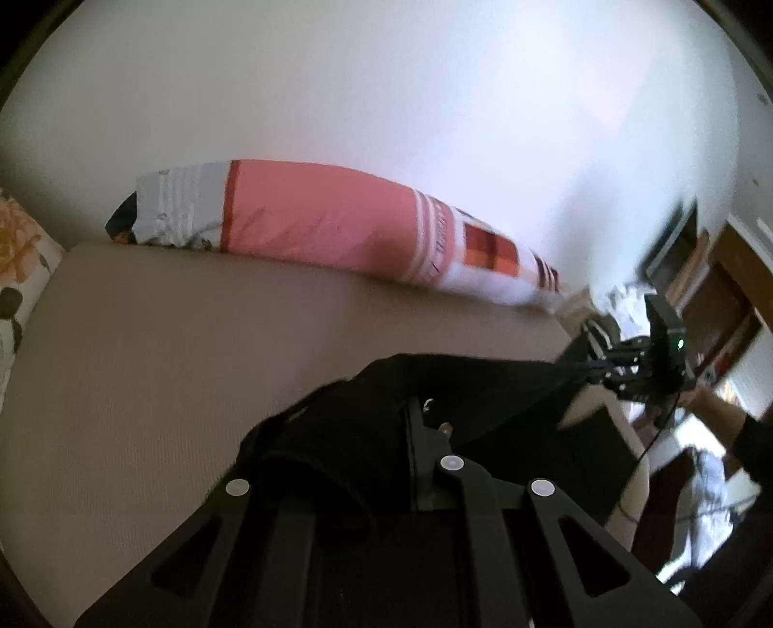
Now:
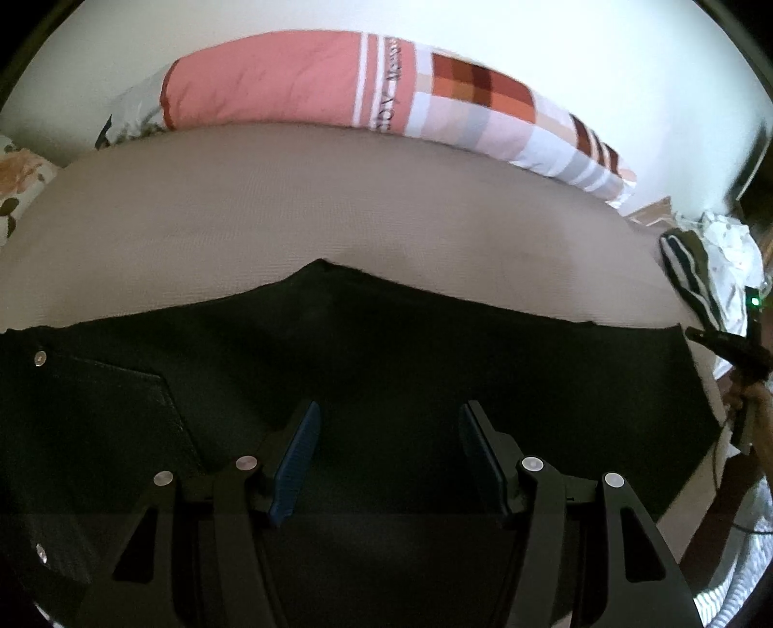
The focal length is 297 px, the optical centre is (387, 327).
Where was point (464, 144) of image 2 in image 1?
[470, 295]
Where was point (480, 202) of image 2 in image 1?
[493, 355]
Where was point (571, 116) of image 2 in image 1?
[535, 257]
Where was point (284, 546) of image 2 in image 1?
on the gripper
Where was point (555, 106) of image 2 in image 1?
[527, 254]
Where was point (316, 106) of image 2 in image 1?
[378, 264]
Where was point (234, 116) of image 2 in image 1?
[300, 256]
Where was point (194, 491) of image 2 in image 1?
on the gripper
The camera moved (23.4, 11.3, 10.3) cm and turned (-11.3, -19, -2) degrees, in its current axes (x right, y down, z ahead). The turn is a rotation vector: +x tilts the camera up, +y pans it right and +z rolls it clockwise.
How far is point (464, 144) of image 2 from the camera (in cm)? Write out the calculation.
Same point in image 1: (470, 295)
Lens distortion: too large to triangulate
Depth ≈ 38.0 cm
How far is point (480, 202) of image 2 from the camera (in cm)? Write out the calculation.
Same point in image 1: (493, 355)
Lens distortion: too large to triangulate
Depth ≈ 31.0 cm
